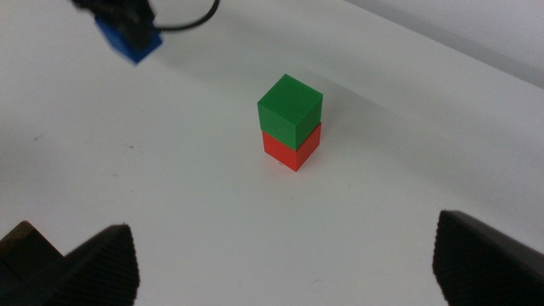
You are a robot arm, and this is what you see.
From where the picture was taken, the green cube is about 39.7 cm away.
The side of the gripper that the green cube is on is the right.
